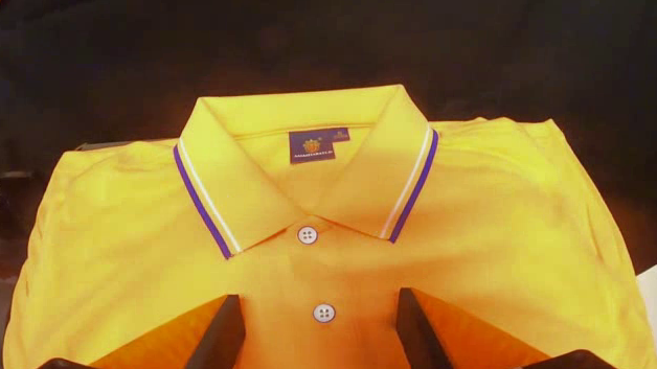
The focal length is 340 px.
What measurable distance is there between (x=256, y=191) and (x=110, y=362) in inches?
5.31

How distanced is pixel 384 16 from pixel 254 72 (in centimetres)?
26.5

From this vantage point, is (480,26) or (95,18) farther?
(480,26)

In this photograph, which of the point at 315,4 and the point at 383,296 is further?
the point at 315,4

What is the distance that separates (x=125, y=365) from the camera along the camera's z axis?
0.253ft

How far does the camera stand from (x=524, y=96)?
2.336ft

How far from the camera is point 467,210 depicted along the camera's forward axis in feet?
0.61

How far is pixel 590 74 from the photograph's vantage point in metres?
0.67

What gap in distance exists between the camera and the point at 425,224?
0.18 metres

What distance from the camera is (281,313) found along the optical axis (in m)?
0.15

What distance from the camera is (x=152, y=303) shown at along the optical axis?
15.2 centimetres

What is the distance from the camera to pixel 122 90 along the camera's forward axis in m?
0.55

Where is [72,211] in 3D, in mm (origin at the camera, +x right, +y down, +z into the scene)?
(-182, 27, 189)

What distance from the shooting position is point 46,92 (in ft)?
1.65

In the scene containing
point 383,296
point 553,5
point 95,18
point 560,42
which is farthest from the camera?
point 560,42

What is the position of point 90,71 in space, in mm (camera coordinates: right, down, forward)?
(-465, -242, 497)

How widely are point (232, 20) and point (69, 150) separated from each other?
0.56 meters

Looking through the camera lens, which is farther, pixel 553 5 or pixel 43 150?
pixel 43 150

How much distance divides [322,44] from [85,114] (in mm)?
534

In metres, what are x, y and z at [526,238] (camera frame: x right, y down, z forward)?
(0.116, 0.039, 0.171)

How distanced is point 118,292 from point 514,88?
0.84m

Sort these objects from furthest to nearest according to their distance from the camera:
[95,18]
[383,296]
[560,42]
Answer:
[560,42] > [95,18] > [383,296]

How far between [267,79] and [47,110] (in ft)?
1.72
